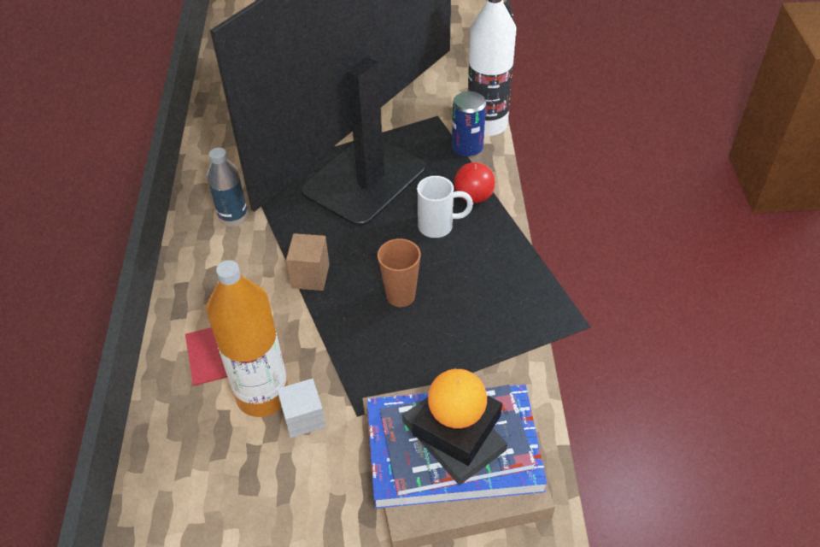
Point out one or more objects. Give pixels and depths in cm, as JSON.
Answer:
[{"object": "cube", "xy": [301, 408], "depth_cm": 129.6}, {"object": "cup", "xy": [400, 279], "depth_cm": 142.2}]

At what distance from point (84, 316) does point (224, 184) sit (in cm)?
93.5

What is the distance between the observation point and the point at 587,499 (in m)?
1.896

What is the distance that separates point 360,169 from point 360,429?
1.774ft

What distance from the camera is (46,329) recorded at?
223.7 centimetres

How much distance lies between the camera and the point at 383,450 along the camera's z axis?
123.7 centimetres

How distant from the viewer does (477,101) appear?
1667 mm

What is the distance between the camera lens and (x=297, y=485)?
127.5 centimetres

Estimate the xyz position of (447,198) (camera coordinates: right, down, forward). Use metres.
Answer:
(0.067, -0.135, 1.530)

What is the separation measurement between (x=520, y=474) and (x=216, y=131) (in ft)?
3.356

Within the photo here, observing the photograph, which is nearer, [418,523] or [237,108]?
[418,523]

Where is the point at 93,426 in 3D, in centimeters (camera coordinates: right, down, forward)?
(-45.9, 22.2, 122.8)

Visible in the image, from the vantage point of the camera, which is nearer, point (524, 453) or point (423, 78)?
point (524, 453)

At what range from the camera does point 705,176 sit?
8.421 ft

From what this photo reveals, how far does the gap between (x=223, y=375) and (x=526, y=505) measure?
53.9 cm

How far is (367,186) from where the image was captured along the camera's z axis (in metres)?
1.666

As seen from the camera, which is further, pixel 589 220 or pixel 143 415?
pixel 589 220

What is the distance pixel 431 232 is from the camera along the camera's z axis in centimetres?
158.9
